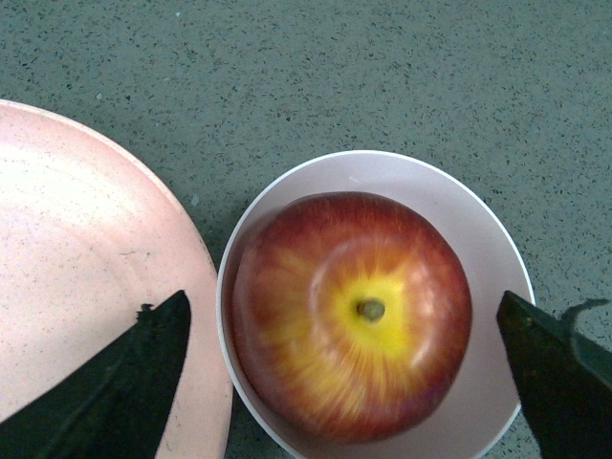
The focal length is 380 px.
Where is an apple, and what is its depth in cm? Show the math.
Location: (351, 301)
Endpoints: (310, 431), (388, 199)
Size in the image = √((388 − 310)² + (431 − 199)²) = 245 px
Physical size ≈ 7.1 cm
Distance from the camera = focal length × physical size / size in the image = 380 × 7.1 / 245 = 11.0 cm
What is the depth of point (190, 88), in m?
0.21
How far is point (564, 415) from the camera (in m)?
0.07
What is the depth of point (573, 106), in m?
0.25
